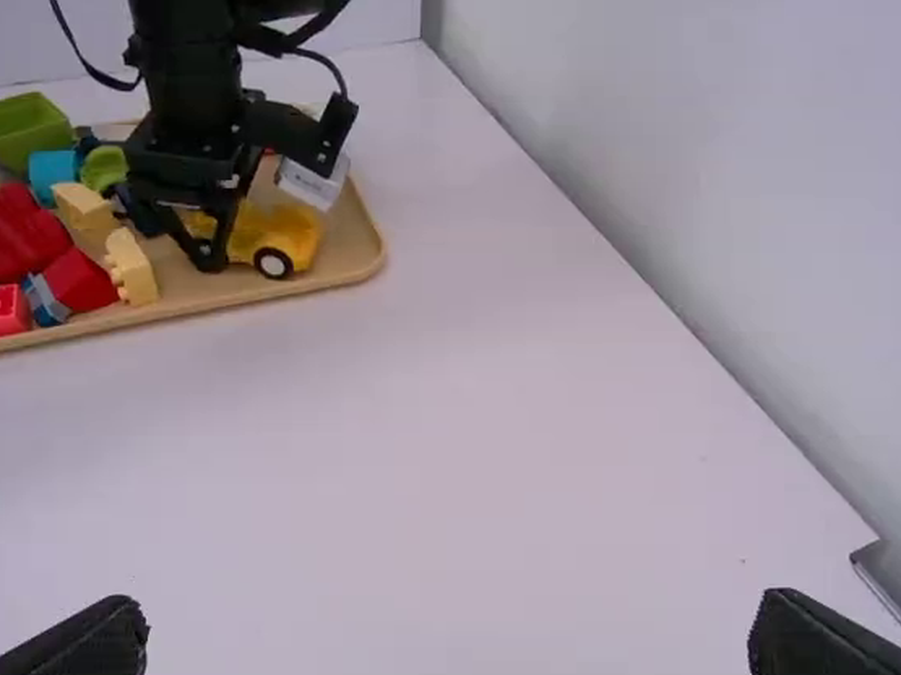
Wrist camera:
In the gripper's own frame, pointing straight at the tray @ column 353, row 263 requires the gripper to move down.
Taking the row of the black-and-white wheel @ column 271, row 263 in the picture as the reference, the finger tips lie below it.
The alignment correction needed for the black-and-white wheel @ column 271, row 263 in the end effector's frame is 128 mm to the left and 41 mm down.
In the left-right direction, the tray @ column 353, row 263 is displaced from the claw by 75 mm to the left.
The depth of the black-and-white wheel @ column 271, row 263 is 454 mm.
